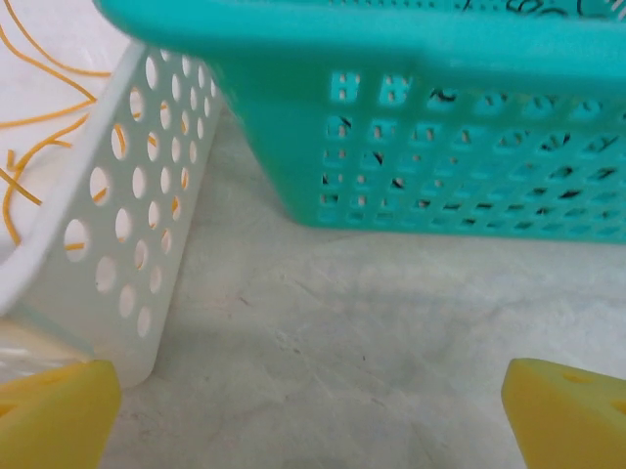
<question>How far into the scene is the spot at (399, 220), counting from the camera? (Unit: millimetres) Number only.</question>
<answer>144</answer>
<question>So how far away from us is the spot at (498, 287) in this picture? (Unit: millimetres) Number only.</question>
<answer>149</answer>
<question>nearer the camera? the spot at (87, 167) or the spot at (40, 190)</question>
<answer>spot at (87, 167)</answer>
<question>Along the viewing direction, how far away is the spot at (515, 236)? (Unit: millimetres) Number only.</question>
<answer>157</answer>
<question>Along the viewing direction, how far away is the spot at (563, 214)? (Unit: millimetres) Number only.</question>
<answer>130</answer>
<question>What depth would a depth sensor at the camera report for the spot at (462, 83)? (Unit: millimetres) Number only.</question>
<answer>62</answer>
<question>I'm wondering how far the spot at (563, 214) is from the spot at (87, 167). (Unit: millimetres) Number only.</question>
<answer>142</answer>
